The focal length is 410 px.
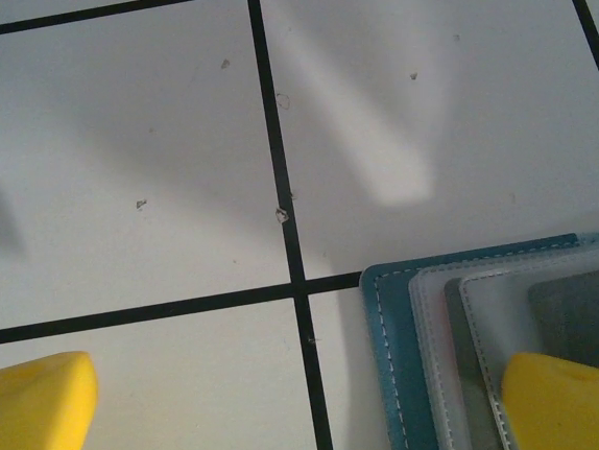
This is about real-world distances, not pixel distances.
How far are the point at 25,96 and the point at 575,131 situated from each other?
0.549 feet

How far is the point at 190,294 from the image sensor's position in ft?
0.37

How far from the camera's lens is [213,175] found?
0.12 m

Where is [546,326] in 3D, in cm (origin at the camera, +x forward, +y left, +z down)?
(9.7, -5.8, 2.4)

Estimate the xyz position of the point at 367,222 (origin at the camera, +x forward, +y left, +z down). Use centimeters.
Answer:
(11.5, -1.9, -0.1)

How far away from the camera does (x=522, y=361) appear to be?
8.8 centimetres

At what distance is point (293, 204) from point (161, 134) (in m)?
0.05

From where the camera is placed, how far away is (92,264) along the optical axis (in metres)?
0.12

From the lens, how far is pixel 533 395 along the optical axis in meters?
0.08

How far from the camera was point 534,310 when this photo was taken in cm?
9.7

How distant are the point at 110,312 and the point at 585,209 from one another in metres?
0.13

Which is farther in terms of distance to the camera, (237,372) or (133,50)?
(133,50)

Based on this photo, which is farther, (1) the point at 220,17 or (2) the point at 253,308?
(1) the point at 220,17

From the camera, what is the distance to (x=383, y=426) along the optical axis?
103 millimetres

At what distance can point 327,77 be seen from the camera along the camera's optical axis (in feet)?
0.41

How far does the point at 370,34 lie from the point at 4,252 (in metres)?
0.13

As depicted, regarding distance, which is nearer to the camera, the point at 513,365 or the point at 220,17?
the point at 513,365

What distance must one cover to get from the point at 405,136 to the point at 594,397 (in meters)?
0.08

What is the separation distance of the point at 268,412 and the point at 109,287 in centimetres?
5.5

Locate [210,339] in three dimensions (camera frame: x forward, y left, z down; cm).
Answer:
(11.0, 2.4, 3.1)

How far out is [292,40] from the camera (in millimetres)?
129
